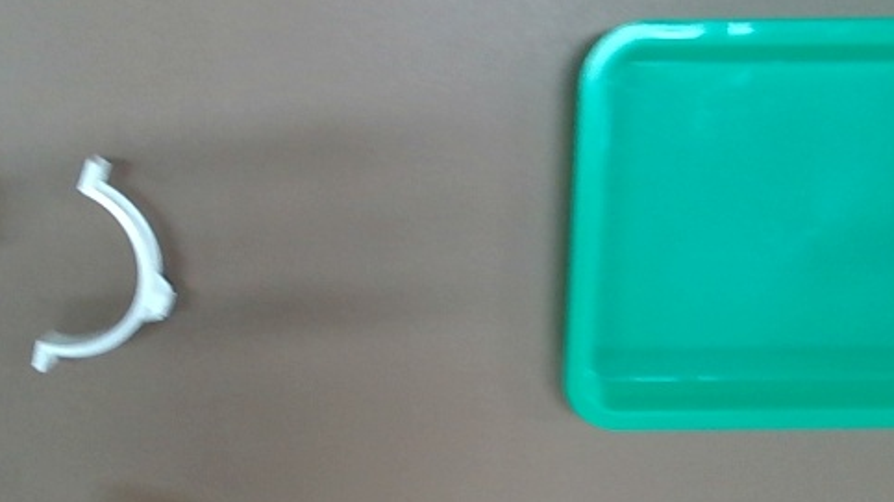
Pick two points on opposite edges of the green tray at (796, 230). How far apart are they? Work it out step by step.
True size ≈ 26.4 cm
Opposite edges: (781, 19), (781, 428)
Apparent size = 428 - 19 = 409 px
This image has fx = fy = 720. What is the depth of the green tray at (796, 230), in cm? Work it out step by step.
Distance = focal length · true size / apparent size = 720 · 26.4 / 409 = 46.5 cm
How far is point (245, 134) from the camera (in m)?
0.458
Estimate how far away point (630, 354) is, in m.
0.498
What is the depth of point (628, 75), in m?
0.444
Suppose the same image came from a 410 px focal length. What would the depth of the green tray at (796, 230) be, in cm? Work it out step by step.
Distance = focal length · true size / apparent size = 410 · 26.4 / 409 = 26.5 cm
